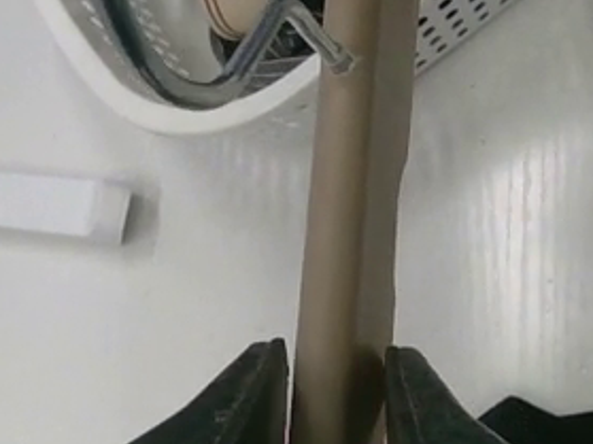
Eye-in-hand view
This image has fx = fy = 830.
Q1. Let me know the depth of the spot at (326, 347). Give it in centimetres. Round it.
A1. 13 cm

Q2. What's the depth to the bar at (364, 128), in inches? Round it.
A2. 5 in

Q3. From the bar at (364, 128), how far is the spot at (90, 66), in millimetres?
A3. 233 mm

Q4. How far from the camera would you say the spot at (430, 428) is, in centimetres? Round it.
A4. 10 cm

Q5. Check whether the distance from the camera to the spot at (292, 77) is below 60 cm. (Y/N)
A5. Y

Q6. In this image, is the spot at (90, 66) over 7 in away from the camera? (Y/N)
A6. Y

